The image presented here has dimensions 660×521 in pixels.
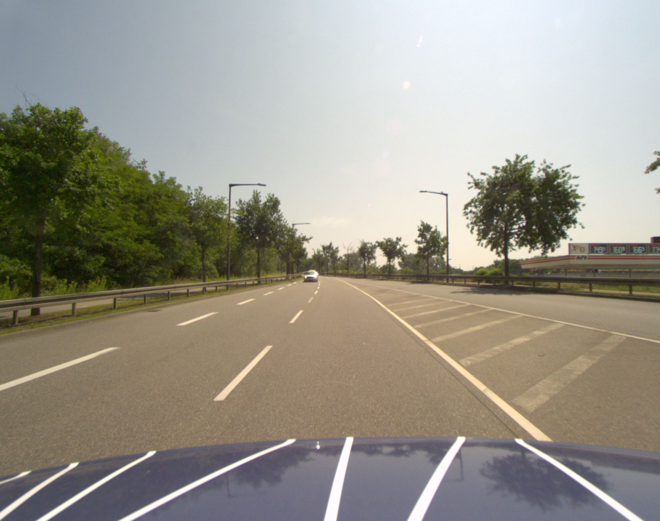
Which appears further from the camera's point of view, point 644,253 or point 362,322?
point 644,253

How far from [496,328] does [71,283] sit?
2189 cm

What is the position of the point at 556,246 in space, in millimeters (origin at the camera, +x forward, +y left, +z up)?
(19283, -13887, 823)

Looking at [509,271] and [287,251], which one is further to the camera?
[287,251]

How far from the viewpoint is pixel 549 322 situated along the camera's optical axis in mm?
8937

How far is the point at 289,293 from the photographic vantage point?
940 inches

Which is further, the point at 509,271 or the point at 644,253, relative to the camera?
the point at 644,253

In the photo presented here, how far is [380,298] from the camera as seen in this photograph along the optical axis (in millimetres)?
17832

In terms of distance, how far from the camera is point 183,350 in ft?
24.7

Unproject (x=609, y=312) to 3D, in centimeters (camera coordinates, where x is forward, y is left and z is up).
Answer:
(1044, -943, -175)

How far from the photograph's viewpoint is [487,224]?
69.7 feet

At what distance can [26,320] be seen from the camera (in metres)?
11.5

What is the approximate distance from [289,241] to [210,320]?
32851 mm

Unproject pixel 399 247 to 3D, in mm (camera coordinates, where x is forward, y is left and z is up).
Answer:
(47773, -10365, 1902)

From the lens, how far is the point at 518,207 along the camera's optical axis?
20.5 m

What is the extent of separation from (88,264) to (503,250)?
28.7 m

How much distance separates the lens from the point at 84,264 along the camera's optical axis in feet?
65.1

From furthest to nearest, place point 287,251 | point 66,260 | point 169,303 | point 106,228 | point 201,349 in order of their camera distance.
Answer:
point 287,251
point 106,228
point 66,260
point 169,303
point 201,349

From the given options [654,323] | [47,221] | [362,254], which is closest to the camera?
[654,323]

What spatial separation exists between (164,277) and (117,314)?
45.4 feet

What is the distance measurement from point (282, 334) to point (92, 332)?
5.89 meters

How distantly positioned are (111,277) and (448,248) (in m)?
26.6

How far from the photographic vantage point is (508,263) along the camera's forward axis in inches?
888
